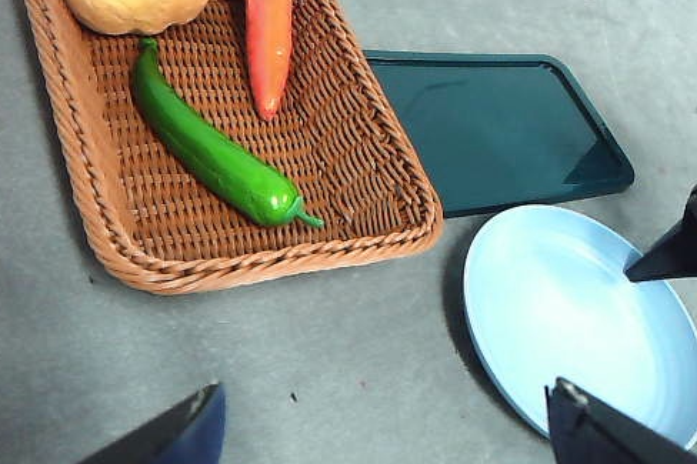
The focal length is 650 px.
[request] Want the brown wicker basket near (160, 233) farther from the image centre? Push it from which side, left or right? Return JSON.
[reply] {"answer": "right"}
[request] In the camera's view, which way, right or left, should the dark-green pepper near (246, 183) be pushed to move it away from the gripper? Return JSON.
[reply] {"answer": "left"}
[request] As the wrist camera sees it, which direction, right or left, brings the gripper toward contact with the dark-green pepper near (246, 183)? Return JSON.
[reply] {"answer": "left"}
